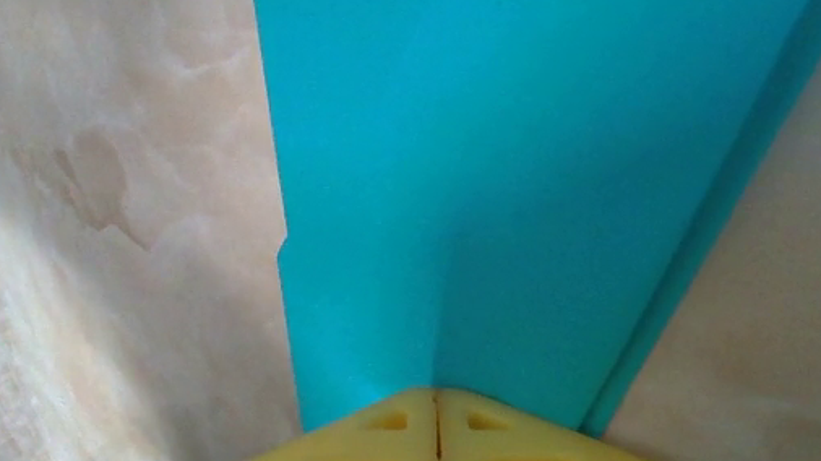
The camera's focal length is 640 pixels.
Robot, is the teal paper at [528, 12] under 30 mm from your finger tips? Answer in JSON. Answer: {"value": false}
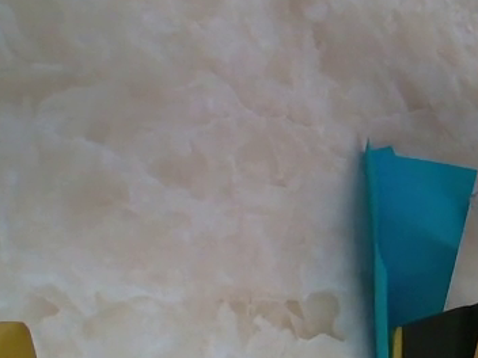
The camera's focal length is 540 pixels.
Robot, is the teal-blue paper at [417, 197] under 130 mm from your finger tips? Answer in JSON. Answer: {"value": false}
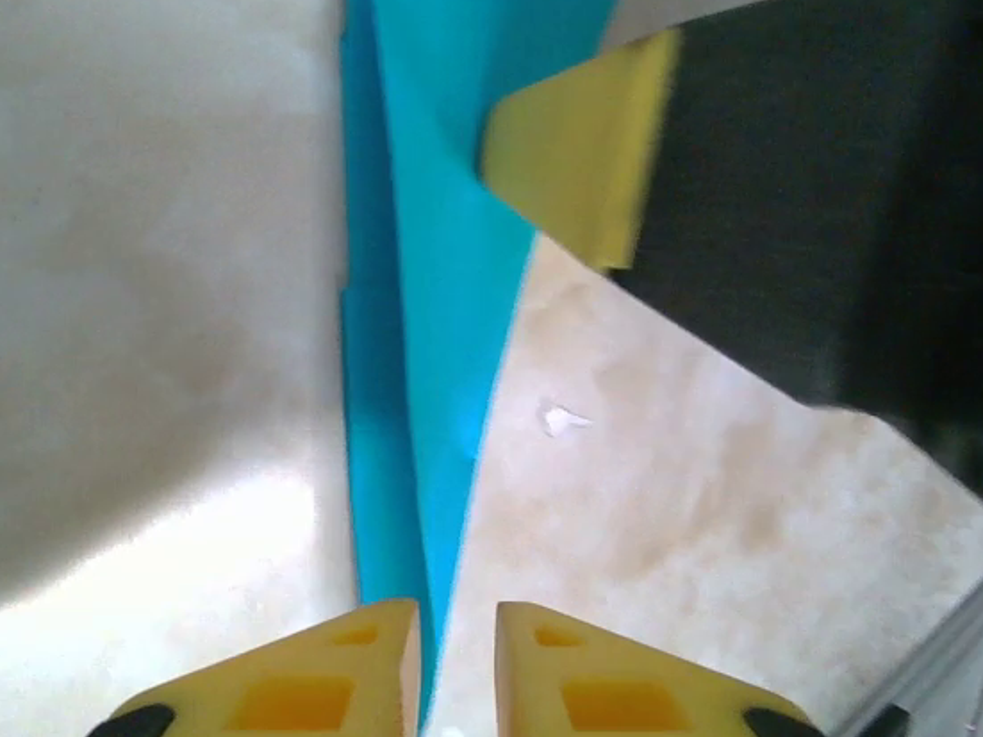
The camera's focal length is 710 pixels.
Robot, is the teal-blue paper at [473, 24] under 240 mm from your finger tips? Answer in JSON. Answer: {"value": true}
